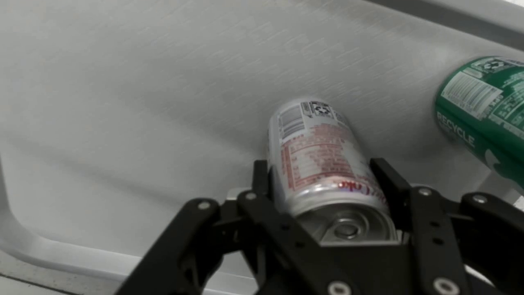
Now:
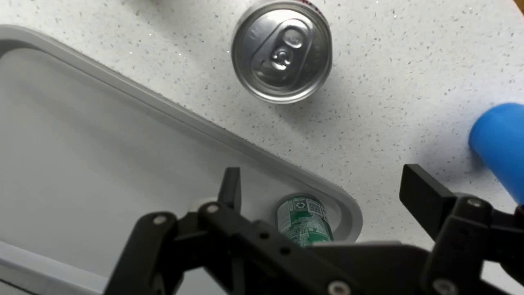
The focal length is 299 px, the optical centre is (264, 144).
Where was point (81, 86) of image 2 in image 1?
out of view
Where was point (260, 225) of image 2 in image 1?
on the gripper
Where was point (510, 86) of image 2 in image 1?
out of view
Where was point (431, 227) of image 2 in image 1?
on the gripper
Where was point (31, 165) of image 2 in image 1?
[62, 115]
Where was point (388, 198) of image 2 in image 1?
out of view
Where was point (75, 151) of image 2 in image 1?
[114, 74]
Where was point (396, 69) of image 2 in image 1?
out of view
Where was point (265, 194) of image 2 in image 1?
[416, 76]
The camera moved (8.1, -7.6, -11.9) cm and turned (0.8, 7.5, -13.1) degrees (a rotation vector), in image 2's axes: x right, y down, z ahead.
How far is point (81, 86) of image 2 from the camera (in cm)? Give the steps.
In image 1: out of view, so can't triangulate
Depth by eye ≈ 27.3 cm
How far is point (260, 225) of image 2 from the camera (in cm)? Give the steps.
In image 1: it moves with the camera, so can't triangulate
Depth by eye ≈ 9.5 cm
